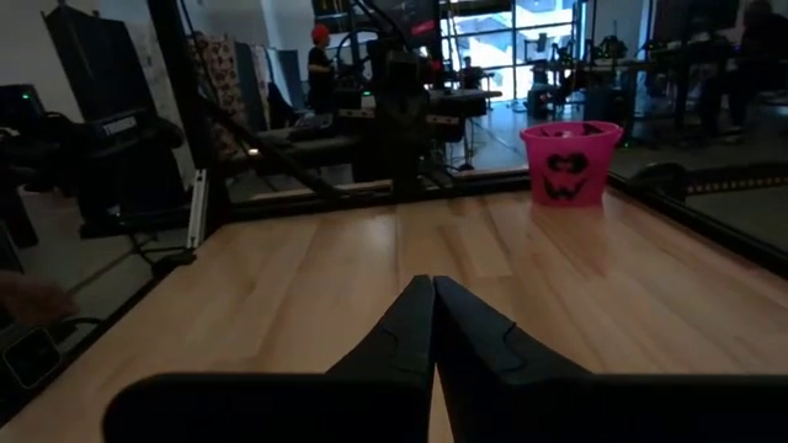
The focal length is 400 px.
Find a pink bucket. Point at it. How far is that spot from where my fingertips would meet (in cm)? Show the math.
Where the fingertips would meet: pixel (437, 293), depth ≈ 10.9 cm
Pink bucket: pixel (570, 147), depth ≈ 60.2 cm
Ahead = object depth - fingertip depth = 60.2 - 10.9 = 49.3 cm
Right of the fingertips ≈ 24.9 cm
Down from the fingertips ≈ -13.6 cm
Straight-line distance = √(ahead² + right² + down²) = √(49.3² + 24.9² + (-13.6)²) = 56.9 cm
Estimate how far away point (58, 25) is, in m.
2.428
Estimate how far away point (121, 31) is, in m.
2.799
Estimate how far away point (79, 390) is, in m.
0.356
